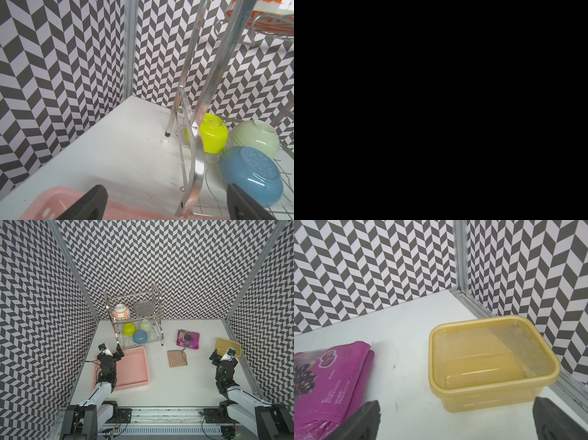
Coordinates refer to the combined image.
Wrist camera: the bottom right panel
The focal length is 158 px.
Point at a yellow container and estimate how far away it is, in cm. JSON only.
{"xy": [488, 353], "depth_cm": 30.5}
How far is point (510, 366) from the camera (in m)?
0.285
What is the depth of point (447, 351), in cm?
29.2
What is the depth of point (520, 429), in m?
0.206
